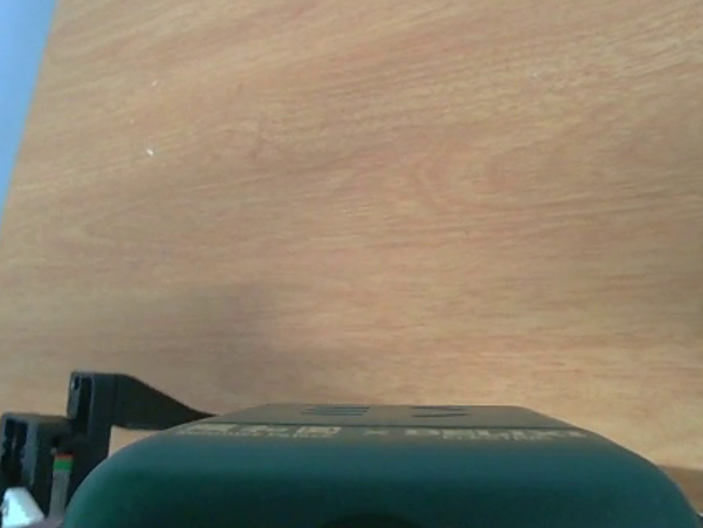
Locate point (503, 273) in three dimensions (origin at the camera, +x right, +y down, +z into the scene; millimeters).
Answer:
(69, 5, 294)

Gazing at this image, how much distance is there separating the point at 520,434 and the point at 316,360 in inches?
10.81

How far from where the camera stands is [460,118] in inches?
13.03

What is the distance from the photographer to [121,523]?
0.07 metres

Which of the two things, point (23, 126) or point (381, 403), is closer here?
point (381, 403)

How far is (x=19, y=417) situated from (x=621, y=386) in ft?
0.80

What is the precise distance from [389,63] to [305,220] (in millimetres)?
101

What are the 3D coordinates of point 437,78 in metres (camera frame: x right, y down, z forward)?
(0.046, -0.099, 0.347)

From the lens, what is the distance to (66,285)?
497 mm

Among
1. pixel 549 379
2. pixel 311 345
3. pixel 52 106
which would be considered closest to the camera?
pixel 549 379

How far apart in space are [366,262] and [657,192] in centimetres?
14.4

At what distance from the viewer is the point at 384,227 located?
0.34 meters

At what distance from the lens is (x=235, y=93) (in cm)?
44.2

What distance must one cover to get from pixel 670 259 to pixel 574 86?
0.312 feet

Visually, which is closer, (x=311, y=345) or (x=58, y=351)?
(x=311, y=345)

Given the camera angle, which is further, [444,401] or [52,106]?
[52,106]

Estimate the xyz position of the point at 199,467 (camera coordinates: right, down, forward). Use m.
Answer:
(-0.016, 0.021, 0.069)

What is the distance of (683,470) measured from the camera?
0.23 metres

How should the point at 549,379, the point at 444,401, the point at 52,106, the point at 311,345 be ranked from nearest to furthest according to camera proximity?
the point at 549,379
the point at 444,401
the point at 311,345
the point at 52,106

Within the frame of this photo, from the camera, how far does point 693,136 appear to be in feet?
0.86

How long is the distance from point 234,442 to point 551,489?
3.4 centimetres

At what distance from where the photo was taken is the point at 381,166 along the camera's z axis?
1.155 ft

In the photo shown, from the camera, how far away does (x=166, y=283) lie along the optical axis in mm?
429
